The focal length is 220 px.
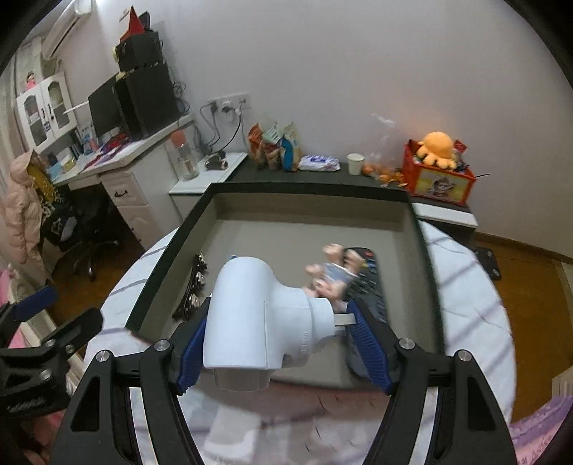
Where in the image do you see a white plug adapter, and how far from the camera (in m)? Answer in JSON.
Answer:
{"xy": [258, 315], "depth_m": 0.079}

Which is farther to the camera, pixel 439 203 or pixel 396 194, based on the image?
pixel 439 203

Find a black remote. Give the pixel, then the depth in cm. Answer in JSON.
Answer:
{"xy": [372, 286], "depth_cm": 21.2}

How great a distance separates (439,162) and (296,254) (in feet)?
2.739

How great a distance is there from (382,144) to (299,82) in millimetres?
473

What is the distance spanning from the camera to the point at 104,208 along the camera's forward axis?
1.267m

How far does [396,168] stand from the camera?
0.972 meters

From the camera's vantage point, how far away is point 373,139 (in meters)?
0.879

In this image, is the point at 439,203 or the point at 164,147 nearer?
the point at 439,203

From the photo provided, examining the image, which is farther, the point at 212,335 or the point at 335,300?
the point at 335,300

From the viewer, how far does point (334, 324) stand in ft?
0.304

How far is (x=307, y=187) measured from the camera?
0.287 m

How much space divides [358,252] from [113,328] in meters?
0.333

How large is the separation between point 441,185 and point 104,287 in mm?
2087

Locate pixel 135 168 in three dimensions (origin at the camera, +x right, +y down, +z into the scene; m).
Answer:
(-0.643, -0.336, 0.770)

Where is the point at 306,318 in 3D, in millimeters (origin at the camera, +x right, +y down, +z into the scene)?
(10, 30, 86)

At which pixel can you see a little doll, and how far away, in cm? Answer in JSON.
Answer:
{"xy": [333, 272], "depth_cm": 18.7}

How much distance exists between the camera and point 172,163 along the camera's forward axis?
0.988 metres

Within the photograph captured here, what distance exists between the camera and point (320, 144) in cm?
102.4

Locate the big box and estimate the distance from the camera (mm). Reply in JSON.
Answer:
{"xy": [415, 222], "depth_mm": 224}

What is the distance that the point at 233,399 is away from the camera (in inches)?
6.54
